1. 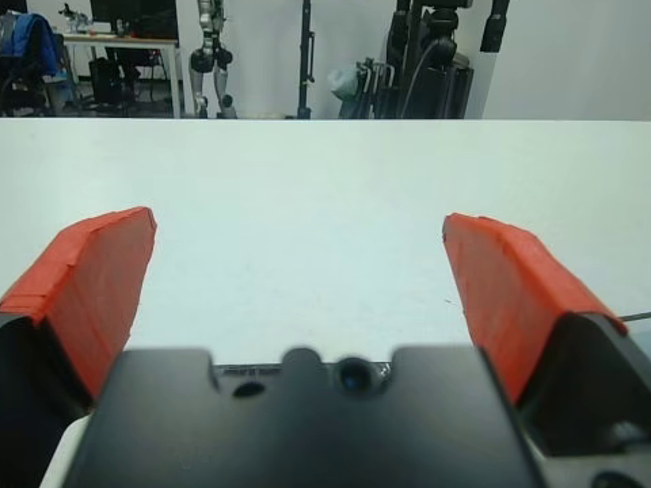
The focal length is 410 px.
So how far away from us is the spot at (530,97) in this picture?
3.25 metres
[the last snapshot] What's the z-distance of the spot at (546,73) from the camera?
3.17 metres
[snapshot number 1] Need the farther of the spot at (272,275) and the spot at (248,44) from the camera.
the spot at (248,44)
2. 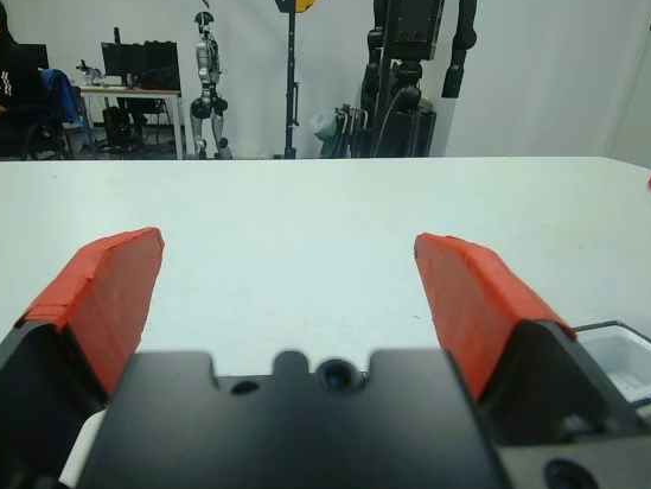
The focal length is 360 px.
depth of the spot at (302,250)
0.31 metres
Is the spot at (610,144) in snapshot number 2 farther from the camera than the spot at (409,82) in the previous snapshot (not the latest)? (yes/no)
yes
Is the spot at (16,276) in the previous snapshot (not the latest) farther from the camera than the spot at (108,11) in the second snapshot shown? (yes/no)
no
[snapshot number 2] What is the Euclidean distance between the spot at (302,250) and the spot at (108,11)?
4.62 metres
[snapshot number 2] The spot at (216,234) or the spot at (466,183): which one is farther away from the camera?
the spot at (466,183)
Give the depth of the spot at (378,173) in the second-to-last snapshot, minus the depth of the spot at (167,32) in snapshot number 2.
-3.29 metres
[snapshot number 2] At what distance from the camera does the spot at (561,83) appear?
3.20 metres
